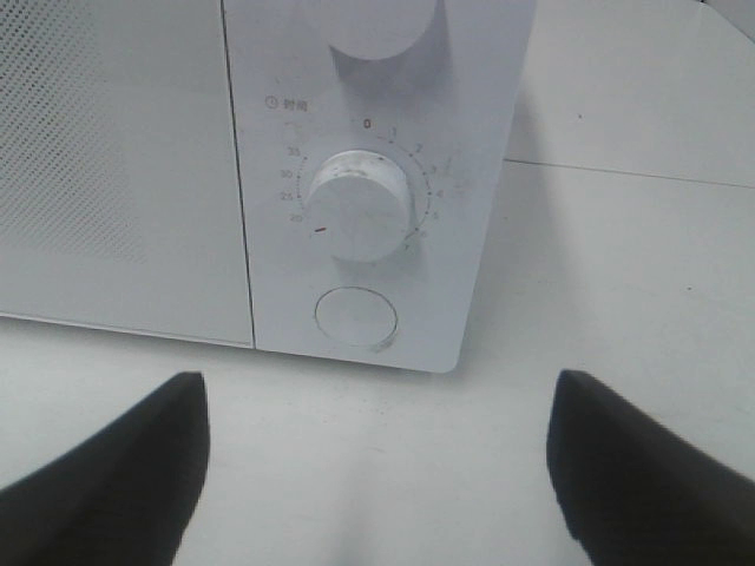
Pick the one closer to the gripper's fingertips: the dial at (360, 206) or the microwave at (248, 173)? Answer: dial
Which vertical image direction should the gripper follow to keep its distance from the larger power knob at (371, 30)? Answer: down
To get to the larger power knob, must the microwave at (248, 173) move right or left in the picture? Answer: right
